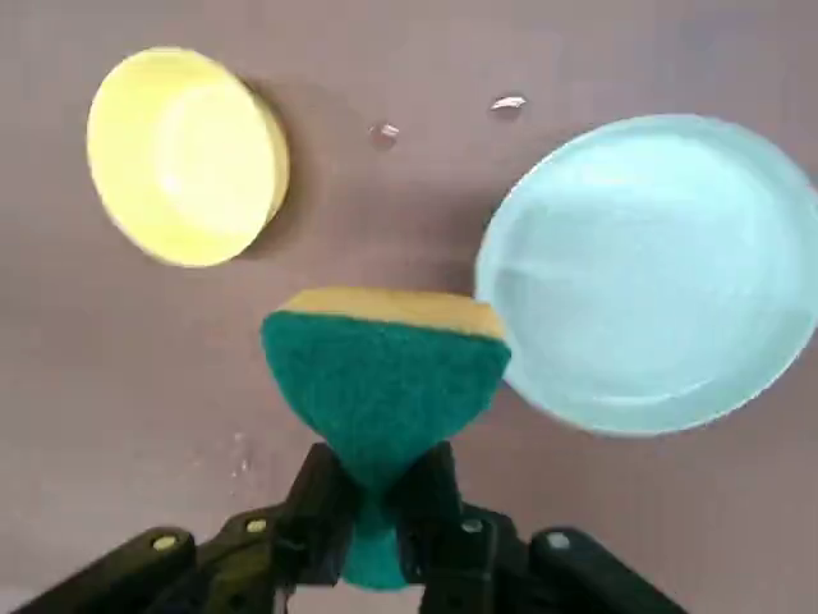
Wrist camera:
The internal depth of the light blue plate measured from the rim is 1.6 centimeters.
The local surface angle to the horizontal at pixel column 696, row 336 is 4 degrees.
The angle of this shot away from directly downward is 22 degrees.
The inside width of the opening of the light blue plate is 17.4 centimeters.
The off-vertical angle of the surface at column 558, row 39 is 90 degrees.
